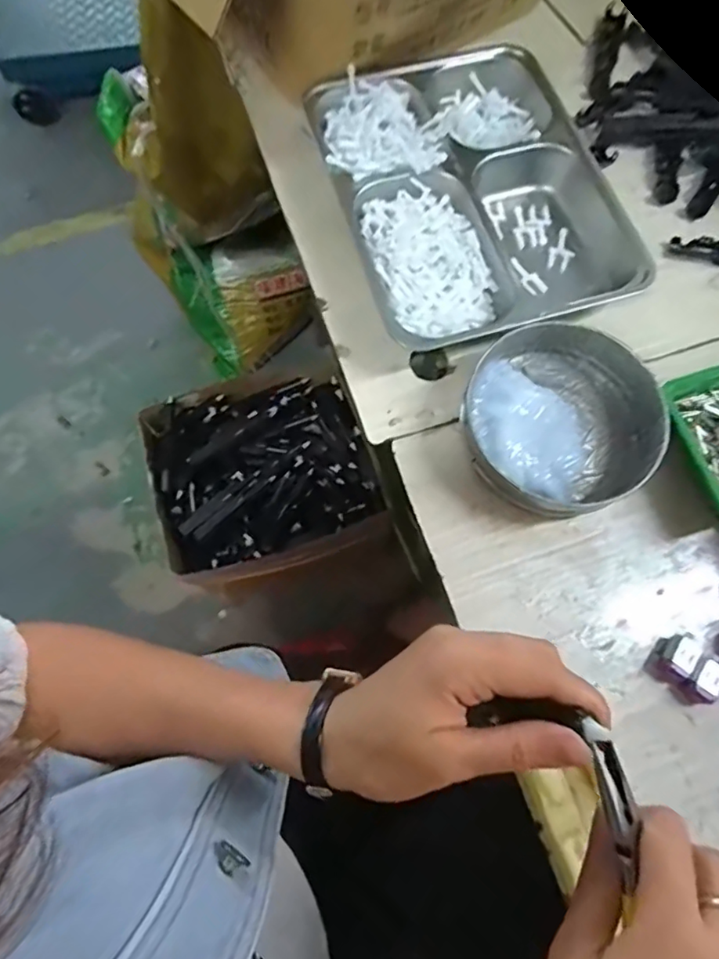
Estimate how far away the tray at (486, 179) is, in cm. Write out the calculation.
Endpoints: (425, 61), (522, 327)
Real size ≈ 24.3 cm
Size in pixels = sqrt((522 - 425)^2 + (327 - 61)^2) = 283 px
Focal length ≈ 560 px
Distance = focal length * real size / size in pixels = 560 * 24.3 / 283 = 48.1 cm
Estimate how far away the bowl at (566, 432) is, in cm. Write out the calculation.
Endpoints: (459, 420), (669, 420)
Real size ≈ 15.6 cm
Size in pixels = 669 - 459 = 210 px
Distance = focal length * real size / size in pixels = 560 * 15.6 / 210 = 41.6 cm
